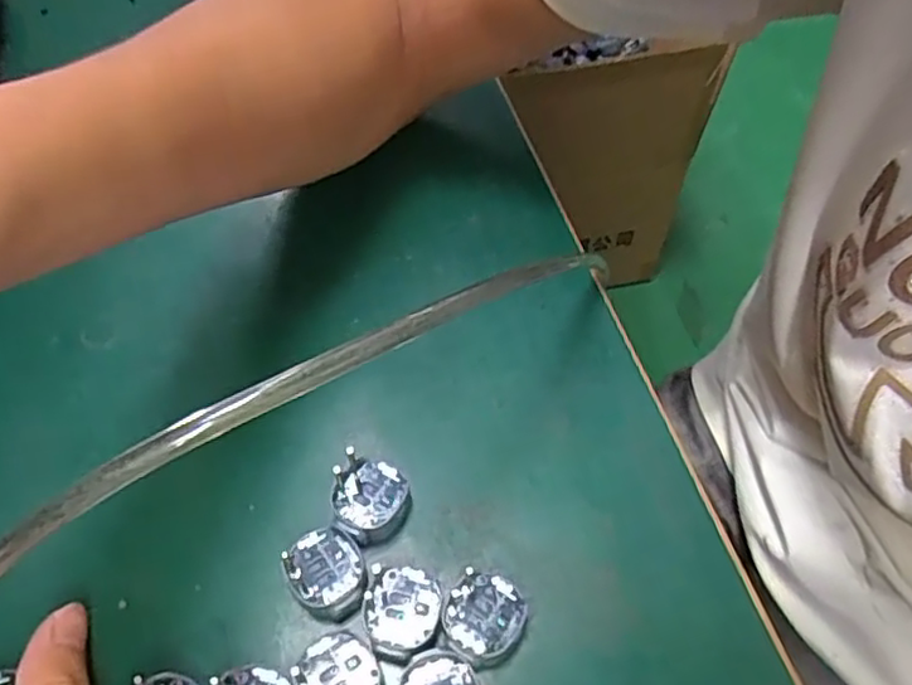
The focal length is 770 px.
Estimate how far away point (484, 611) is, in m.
0.245
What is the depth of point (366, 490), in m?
0.265
